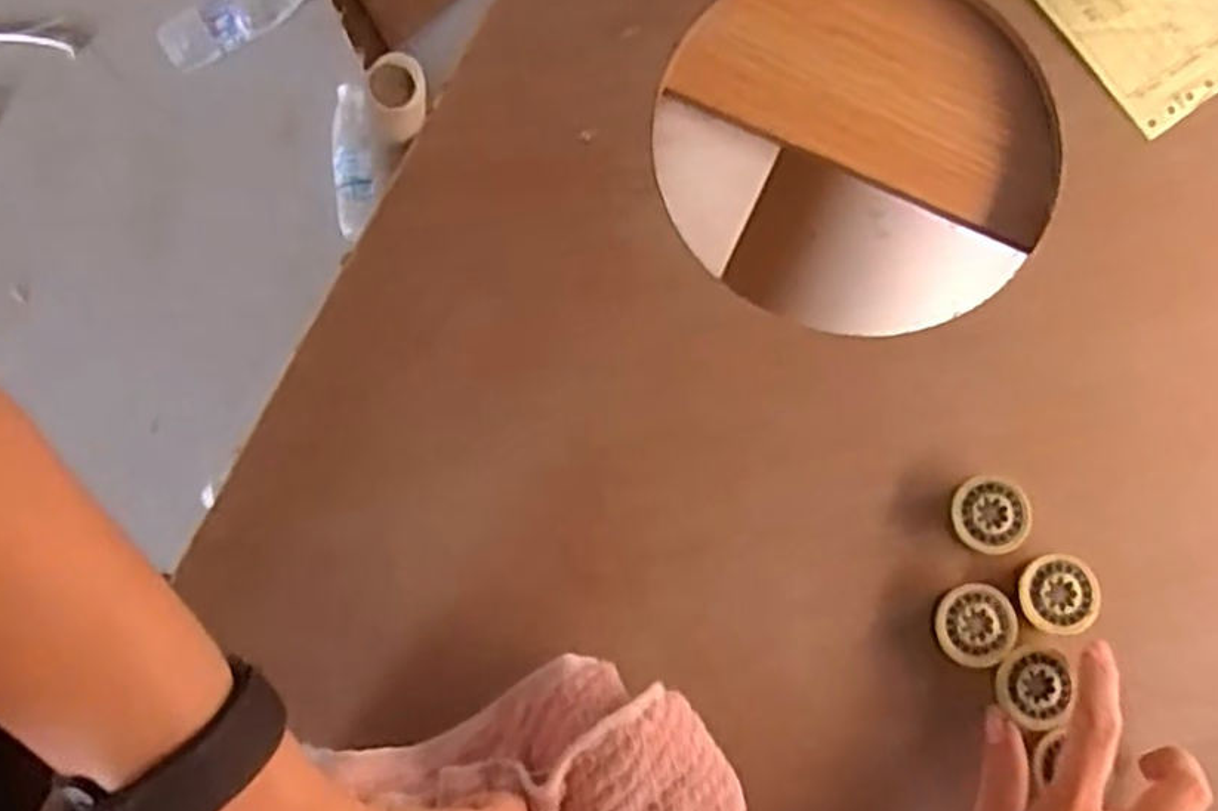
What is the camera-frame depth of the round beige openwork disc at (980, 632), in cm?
41.9
